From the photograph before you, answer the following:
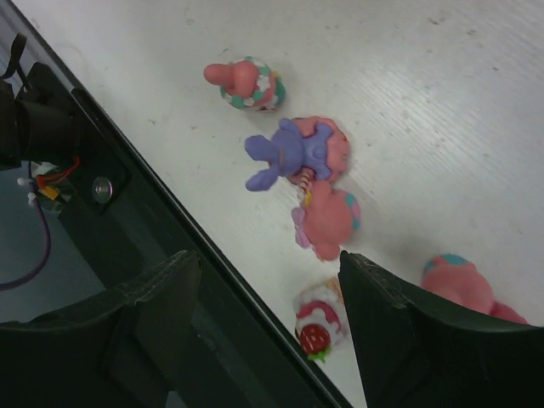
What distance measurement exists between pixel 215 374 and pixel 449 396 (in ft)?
1.027

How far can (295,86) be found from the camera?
0.942 feet

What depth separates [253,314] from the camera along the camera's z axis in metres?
0.313

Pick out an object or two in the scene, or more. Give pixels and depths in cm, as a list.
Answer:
- purple bunny (285, 153): 23.8 cm

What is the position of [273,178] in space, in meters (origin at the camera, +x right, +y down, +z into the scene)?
(0.002, -0.016, 0.221)

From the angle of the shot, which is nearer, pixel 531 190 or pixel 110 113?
pixel 531 190

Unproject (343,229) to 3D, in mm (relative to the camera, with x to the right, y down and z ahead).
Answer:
(51, 19, 231)

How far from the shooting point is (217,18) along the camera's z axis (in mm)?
312

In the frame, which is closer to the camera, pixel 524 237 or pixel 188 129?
pixel 524 237

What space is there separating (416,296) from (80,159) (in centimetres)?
39.6

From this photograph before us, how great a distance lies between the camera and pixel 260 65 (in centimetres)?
24.7

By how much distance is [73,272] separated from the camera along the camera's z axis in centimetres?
40.5

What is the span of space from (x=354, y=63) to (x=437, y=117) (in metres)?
0.078

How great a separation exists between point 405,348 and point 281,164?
16.9cm

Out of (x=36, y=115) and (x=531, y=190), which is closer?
(x=531, y=190)

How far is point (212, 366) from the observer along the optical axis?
332 mm

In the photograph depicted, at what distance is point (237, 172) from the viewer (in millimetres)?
313

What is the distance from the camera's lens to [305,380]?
0.297 m
